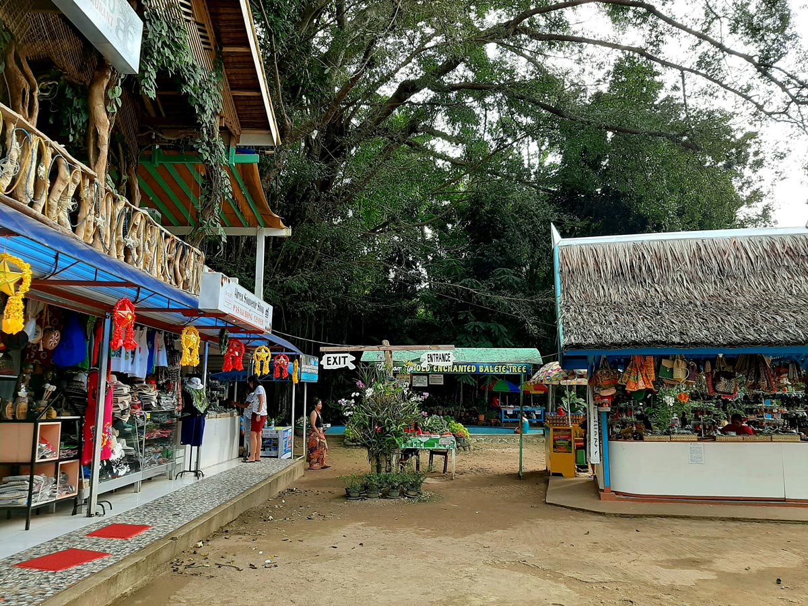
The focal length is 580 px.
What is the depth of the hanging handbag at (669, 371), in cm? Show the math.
Opposite edges: (670, 357), (670, 383)
Physical size ≈ 37.3 cm
Size in the image = 383 - 357 = 26 px
Depth = focal length · physical size / size in the image = 580 · 37.3 / 26 = 832.1 cm
